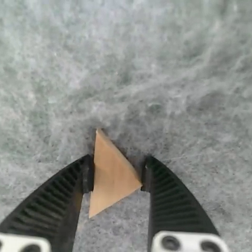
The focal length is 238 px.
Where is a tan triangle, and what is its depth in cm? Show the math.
Position in the image: (109, 181)
Opposite edges: (94, 173), (138, 177)
Size in pixels = √((138 − 94)² + (177 − 173)²) = 44 px
Physical size ≈ 2.1 cm
Depth = focal length × physical size / size in pixels = 238 × 2.1 / 44 = 11.4 cm
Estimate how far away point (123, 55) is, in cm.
10.0
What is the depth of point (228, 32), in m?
0.10
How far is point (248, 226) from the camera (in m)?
0.14
